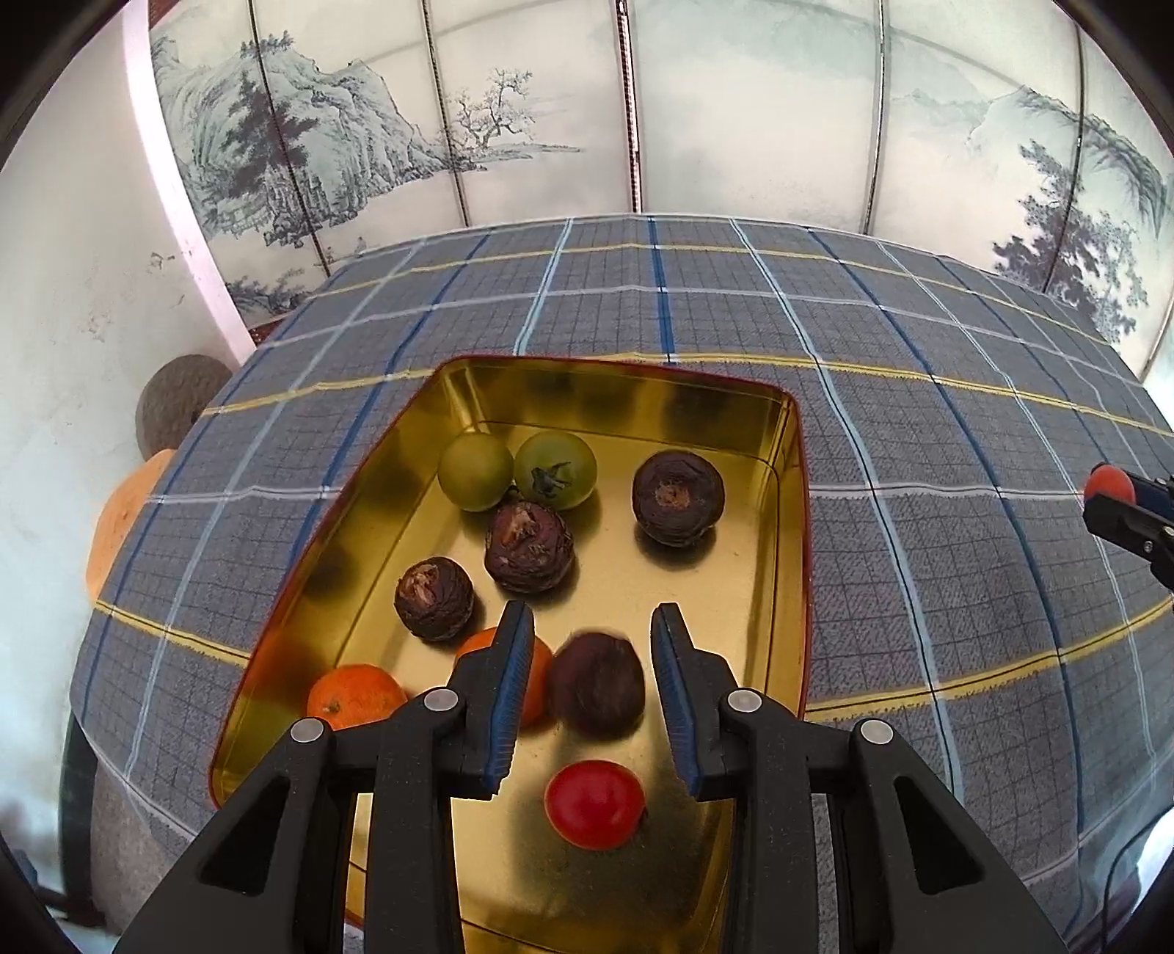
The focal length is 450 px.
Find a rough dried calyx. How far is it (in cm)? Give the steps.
Pixel: (527, 541)
Edge pixels: (486, 544), (573, 551)
Span in pixels = √((573 − 486)² + (551 − 544)²) = 87 px
True span ≈ 3.5 cm
Depth = focal length × true span ÷ span in pixels = 450 × 3.5 ÷ 87 = 18.1 cm
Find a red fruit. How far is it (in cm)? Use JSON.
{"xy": [593, 800], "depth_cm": 11.1}
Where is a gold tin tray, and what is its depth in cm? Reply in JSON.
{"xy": [723, 601], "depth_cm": 17.7}
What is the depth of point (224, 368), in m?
1.18
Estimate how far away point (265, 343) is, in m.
0.40
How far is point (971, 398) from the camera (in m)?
0.24
